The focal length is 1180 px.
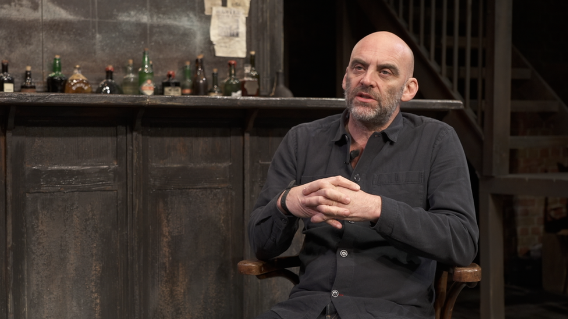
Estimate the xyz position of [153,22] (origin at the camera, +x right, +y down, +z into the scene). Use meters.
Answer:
(-0.80, -0.83, 7.17)

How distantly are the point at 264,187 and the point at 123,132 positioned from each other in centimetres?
179

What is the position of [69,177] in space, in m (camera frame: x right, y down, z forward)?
(-0.99, 0.08, 5.43)

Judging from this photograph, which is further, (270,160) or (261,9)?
(261,9)

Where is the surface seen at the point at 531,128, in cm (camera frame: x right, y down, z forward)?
(230, -29, 1095)

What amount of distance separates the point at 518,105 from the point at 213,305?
3.30 meters

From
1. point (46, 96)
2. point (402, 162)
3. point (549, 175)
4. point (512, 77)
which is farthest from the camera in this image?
point (512, 77)

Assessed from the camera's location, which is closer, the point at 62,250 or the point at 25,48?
the point at 62,250

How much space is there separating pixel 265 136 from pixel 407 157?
2528 millimetres

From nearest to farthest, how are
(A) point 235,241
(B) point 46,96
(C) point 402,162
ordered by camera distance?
(C) point 402,162
(B) point 46,96
(A) point 235,241

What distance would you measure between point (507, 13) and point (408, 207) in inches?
173

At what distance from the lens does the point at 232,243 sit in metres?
6.09

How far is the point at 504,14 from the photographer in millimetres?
7449

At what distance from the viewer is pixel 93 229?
5.52 metres

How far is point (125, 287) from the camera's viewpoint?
562cm

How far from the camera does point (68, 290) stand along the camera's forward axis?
17.7 feet

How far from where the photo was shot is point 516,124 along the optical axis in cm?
1081

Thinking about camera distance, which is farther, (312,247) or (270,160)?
(270,160)

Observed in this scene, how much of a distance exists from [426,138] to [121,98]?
6.16 ft

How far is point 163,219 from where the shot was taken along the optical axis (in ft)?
19.1

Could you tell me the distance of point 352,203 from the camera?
3.27m

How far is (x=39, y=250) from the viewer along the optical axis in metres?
5.32

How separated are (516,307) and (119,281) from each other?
4.19 meters
